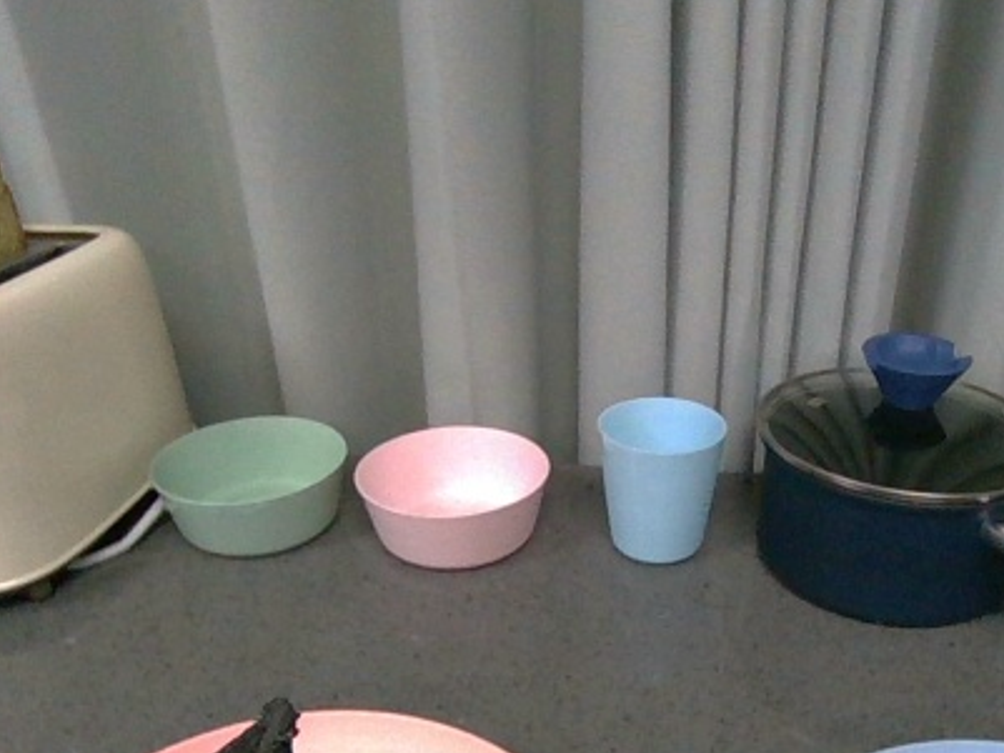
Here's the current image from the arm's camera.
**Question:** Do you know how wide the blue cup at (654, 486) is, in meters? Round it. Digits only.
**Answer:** 0.06

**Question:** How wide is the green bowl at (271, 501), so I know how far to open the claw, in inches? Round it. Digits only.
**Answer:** 4

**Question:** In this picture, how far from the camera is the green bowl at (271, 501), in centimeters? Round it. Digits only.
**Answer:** 58

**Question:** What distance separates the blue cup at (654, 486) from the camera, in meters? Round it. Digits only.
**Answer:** 0.57

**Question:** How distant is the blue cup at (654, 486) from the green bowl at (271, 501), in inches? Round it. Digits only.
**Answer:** 9

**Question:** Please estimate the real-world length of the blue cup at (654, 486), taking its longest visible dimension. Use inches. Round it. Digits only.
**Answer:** 4

